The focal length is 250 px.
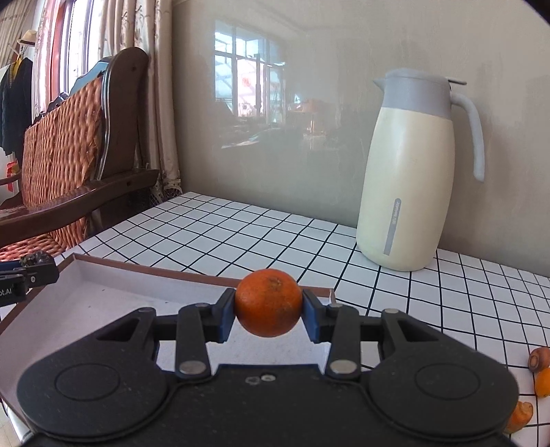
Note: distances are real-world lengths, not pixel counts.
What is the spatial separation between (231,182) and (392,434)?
606mm

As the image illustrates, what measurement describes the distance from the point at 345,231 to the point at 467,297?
24.0 centimetres

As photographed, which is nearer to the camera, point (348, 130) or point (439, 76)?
point (439, 76)

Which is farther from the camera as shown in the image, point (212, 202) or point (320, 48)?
point (212, 202)

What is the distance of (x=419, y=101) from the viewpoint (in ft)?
0.79

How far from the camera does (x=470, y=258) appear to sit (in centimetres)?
34.9

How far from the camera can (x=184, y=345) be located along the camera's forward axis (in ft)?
0.22

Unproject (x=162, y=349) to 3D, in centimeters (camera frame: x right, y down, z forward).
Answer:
(-10.2, 11.1, 21.5)

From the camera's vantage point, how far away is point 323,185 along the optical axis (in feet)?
1.63

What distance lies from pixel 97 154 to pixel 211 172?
12.03 inches

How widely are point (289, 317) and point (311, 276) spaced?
21.5cm

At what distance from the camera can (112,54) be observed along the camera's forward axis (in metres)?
0.53

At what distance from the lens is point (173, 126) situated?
1.964 feet

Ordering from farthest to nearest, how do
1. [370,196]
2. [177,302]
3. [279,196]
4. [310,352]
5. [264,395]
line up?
[279,196]
[370,196]
[177,302]
[310,352]
[264,395]

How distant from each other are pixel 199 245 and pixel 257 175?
239mm

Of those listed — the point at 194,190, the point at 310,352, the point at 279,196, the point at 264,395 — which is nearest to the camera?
the point at 264,395

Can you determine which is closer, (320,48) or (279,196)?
(320,48)

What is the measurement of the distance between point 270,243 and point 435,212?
0.25 meters

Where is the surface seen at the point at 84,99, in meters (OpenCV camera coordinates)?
(-0.523, -0.383, 0.513)

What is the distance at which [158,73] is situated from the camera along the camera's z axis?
514 millimetres

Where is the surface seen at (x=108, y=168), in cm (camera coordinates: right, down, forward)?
(-38.9, -15.9, 52.3)

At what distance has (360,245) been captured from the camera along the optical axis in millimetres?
372

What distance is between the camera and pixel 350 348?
0.07 m
